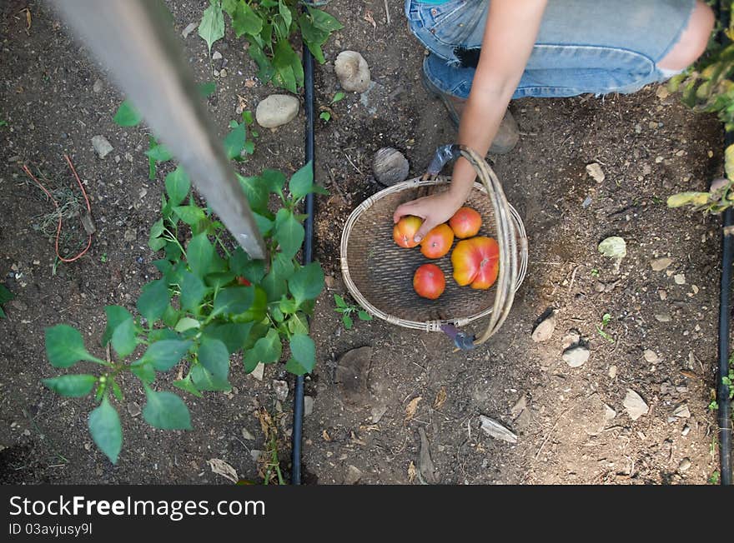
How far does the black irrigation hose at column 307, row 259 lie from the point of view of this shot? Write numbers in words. Four feet
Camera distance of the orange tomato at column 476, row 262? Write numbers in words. Four feet
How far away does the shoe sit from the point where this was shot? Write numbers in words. Five feet
